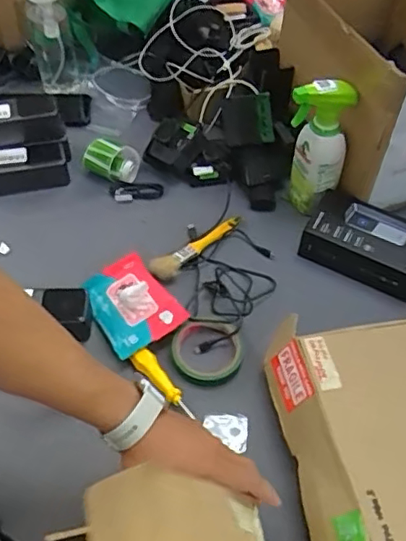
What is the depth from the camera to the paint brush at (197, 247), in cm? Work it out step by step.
Opposite edges: (149, 270), (239, 222)
Physical size across the line of sight ≈ 15.0 cm
Size in the image = √((239 - 149)² + (270 - 222)²) = 102 px
Focal length ≈ 570 px
Distance from the camera = focal length · physical size / size in the image = 570 · 15.0 / 102 = 83.8 cm
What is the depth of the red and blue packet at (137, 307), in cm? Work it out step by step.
Opposite edges: (109, 265), (157, 341)
Physical size across the line of sight ≈ 12.1 cm
Size in the image = √((157 - 109)² + (341 - 265)²) = 90 px
Distance from the camera = focal length · physical size / size in the image = 570 · 12.1 / 90 = 76.6 cm
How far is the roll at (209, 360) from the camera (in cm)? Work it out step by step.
Opposite edges: (170, 352), (242, 352)
Physical size across the line of sight ≈ 9.3 cm
Size in the image = 242 - 170 = 72 px
Distance from the camera = focal length · physical size / size in the image = 570 · 9.3 / 72 = 73.6 cm
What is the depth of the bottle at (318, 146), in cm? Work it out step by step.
Opposite edges: (313, 80), (308, 213)
Physical size across the line of sight ≈ 19.4 cm
Size in the image = √((313 - 308)² + (213 - 80)²) = 133 px
Distance from the camera = focal length · physical size / size in the image = 570 · 19.4 / 133 = 83.1 cm
